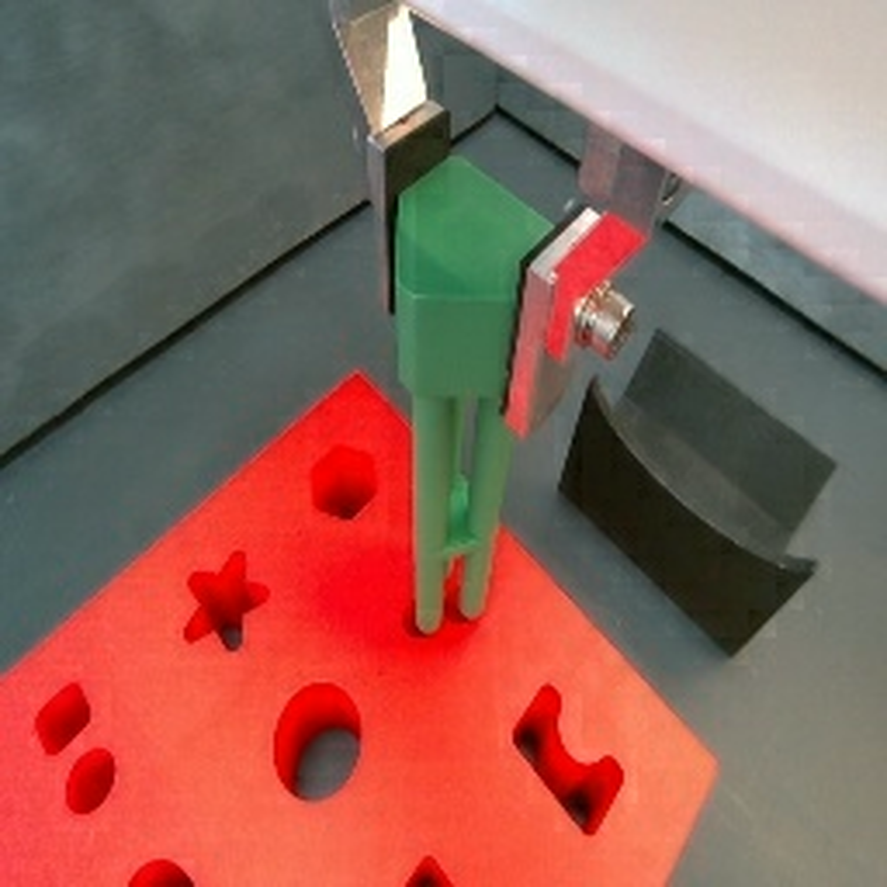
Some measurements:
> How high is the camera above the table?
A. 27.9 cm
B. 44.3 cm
A.
